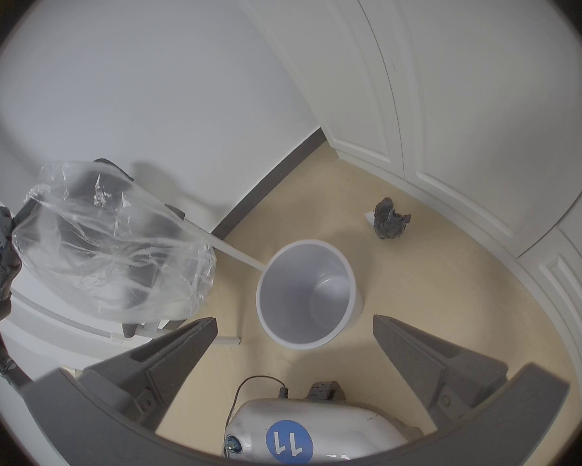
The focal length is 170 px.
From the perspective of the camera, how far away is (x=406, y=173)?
443 millimetres

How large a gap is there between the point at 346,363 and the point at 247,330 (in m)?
0.409

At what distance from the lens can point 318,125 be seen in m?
0.857

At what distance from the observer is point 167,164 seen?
0.635m

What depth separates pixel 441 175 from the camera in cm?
32.2

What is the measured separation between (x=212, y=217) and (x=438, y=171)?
99.6 cm

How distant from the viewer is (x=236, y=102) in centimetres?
61.7

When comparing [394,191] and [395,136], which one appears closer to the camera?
[395,136]

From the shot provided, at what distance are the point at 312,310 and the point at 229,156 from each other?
0.761 m

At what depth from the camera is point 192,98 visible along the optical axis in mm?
526

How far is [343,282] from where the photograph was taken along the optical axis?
0.513 metres

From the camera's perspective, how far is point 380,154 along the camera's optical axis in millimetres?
489

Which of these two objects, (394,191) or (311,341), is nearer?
(311,341)

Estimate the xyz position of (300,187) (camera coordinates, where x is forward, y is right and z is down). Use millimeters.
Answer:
(853, 51, -231)

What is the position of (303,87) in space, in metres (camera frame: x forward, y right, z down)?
(0.491, 0.044, -0.517)

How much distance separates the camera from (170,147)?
1.963ft

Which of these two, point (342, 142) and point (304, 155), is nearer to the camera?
point (342, 142)

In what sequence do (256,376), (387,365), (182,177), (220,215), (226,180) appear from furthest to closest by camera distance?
(220,215) → (226,180) → (182,177) → (256,376) → (387,365)

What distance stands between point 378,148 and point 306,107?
526mm

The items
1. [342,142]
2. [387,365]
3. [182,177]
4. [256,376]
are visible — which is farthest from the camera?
[182,177]

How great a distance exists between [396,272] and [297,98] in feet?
2.899

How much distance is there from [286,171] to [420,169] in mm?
708

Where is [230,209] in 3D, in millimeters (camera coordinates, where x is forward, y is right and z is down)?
(931, -344, -135)
